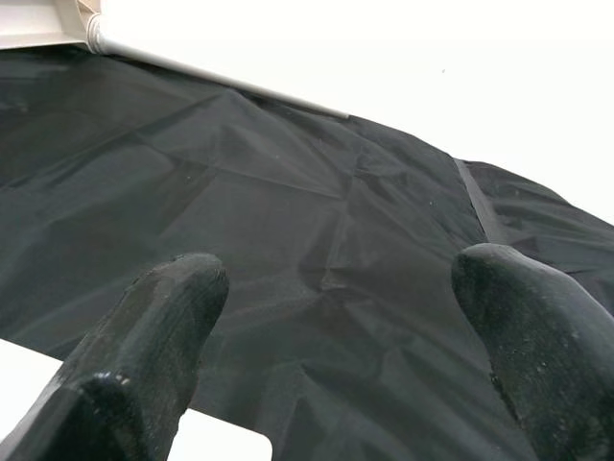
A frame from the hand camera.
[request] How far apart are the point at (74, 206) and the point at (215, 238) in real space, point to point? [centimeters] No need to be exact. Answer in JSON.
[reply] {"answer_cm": 8}
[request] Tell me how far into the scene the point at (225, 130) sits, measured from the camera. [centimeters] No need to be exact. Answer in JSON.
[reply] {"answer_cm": 37}
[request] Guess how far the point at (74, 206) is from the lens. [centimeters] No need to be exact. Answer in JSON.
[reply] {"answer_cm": 23}
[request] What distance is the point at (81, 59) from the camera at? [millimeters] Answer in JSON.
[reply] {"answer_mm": 478}
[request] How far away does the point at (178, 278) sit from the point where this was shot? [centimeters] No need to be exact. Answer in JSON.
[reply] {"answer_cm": 8}
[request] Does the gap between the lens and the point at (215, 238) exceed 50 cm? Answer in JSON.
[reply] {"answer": false}
